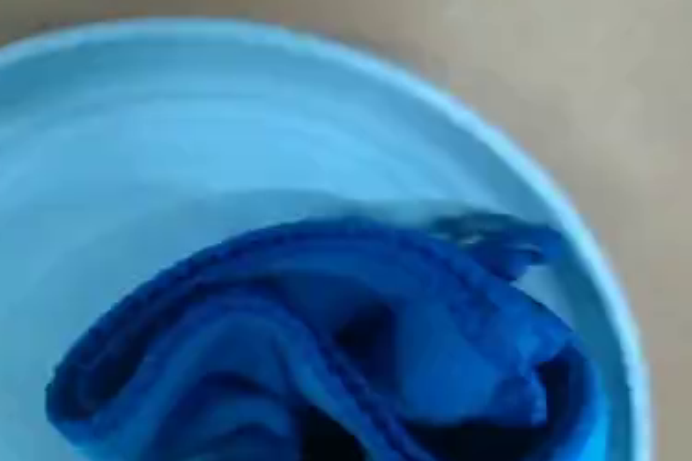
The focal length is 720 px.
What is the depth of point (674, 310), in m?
0.17
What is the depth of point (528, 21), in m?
0.16
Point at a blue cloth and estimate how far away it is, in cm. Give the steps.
Pixel: (395, 330)
Edges: (48, 394), (600, 387)
Apparent size = √((600 - 48)² + (394 - 387)²) = 552 px
Actual size ≈ 11.1 cm
Distance from the camera = focal length × actual size / apparent size = 720 × 11.1 / 552 = 14.5 cm
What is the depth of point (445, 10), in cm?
15.4
